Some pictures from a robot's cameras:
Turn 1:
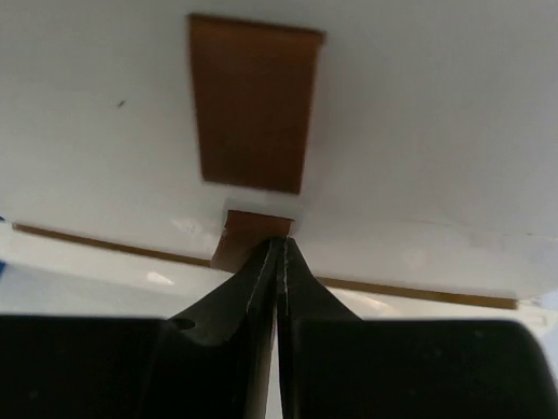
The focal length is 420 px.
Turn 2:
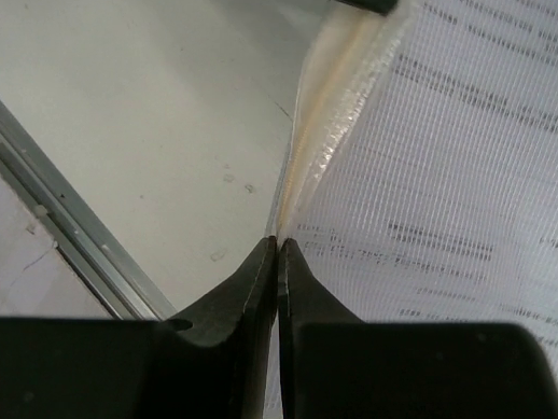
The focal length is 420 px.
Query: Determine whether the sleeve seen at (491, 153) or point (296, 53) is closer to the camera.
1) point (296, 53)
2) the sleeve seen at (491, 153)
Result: 2) the sleeve seen at (491, 153)
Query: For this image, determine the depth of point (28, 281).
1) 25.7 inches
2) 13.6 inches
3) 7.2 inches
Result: 2) 13.6 inches
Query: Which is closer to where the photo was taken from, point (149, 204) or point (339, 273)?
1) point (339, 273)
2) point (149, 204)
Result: 1) point (339, 273)
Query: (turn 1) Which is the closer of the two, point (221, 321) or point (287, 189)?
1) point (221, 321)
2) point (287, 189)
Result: 1) point (221, 321)
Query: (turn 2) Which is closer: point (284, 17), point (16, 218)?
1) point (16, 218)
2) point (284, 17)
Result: 2) point (284, 17)
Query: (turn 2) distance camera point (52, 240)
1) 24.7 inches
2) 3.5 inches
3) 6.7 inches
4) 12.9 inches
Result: 4) 12.9 inches
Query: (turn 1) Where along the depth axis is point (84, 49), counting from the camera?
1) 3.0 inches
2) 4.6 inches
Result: 1) 3.0 inches
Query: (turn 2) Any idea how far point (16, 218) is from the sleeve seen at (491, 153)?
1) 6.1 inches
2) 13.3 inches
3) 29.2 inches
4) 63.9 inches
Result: 2) 13.3 inches
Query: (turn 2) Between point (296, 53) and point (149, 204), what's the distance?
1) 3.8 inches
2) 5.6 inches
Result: 2) 5.6 inches
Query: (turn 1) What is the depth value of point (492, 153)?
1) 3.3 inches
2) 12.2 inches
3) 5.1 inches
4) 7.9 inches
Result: 1) 3.3 inches
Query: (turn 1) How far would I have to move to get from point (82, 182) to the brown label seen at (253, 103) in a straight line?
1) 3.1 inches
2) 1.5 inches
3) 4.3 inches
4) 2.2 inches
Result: 1) 3.1 inches
